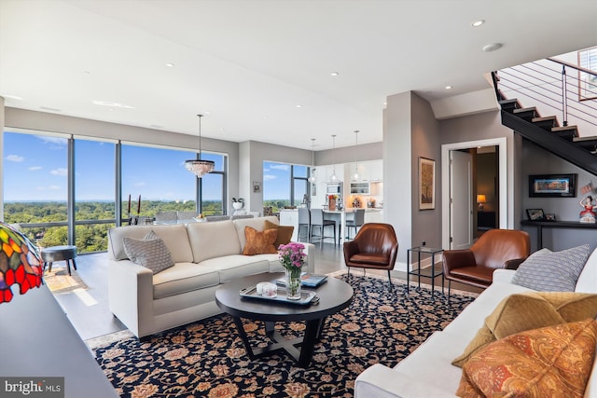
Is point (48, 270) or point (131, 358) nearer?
point (131, 358)

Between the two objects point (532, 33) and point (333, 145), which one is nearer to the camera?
point (532, 33)

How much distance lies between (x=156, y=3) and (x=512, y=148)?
219 inches

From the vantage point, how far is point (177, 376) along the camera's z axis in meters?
2.09

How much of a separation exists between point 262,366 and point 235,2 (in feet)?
9.77

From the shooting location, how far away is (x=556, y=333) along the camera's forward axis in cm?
95

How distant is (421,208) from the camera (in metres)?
5.21

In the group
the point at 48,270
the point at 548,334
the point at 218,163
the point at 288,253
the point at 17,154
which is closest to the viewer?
the point at 548,334

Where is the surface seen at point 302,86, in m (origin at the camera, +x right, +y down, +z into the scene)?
(0.07, -1.76, 4.80)

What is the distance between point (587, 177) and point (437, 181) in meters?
2.44

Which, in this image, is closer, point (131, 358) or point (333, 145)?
point (131, 358)

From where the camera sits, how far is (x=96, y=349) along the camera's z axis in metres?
2.45

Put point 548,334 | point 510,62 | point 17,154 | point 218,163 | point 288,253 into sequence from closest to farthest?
point 548,334
point 288,253
point 510,62
point 17,154
point 218,163

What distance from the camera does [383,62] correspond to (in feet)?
12.9

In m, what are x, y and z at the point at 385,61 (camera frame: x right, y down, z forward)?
(1.11, -1.74, 3.91)

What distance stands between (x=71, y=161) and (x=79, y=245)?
1825 mm

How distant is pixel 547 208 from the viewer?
5715mm

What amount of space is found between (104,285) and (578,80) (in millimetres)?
7783

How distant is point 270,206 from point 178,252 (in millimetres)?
6541

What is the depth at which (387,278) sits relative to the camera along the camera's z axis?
14.9ft

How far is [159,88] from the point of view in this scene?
4852 mm

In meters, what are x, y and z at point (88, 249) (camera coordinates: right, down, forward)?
(-4.65, 1.11, 6.80)

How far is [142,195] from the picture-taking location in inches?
302
